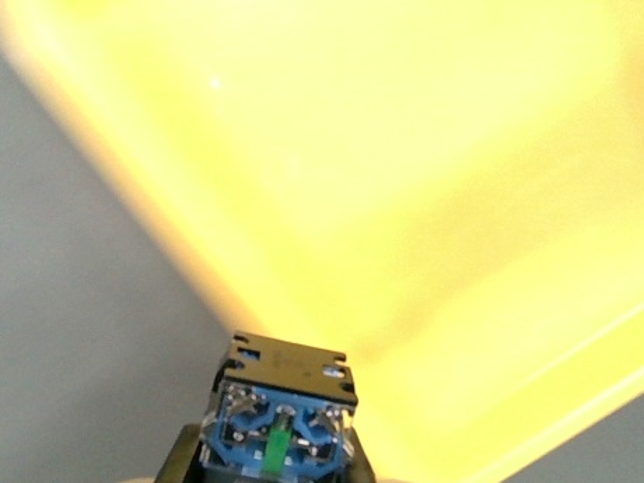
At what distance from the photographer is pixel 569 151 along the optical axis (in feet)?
0.896

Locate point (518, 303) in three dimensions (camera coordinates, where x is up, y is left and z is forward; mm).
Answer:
(-33, -105, 293)

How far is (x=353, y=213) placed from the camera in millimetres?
261

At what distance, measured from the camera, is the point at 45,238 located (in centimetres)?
24.1

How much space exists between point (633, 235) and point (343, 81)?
177 millimetres

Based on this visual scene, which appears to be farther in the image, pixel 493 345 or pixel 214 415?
pixel 493 345

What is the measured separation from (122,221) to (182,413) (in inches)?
4.24

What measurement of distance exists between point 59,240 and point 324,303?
0.129 m

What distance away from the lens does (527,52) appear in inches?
10.05

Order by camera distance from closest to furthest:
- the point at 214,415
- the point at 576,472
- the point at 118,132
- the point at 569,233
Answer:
the point at 214,415 → the point at 118,132 → the point at 569,233 → the point at 576,472

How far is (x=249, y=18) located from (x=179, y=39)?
0.099 feet

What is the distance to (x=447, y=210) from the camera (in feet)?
0.885

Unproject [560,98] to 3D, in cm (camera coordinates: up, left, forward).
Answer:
(6.7, -11.3, 26.5)

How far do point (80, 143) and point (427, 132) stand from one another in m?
0.156

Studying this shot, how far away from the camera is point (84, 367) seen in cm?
26.2

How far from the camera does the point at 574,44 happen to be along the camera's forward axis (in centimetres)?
25.9

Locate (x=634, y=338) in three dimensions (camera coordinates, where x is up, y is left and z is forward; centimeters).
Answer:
(-5.3, -17.1, 30.0)

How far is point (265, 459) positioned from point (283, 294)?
134 mm

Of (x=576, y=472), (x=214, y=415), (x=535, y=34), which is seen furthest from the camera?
(x=576, y=472)

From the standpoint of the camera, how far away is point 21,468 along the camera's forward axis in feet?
0.888

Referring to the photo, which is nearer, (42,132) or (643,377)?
(42,132)

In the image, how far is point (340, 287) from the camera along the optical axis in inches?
10.68

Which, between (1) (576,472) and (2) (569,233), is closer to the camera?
(2) (569,233)
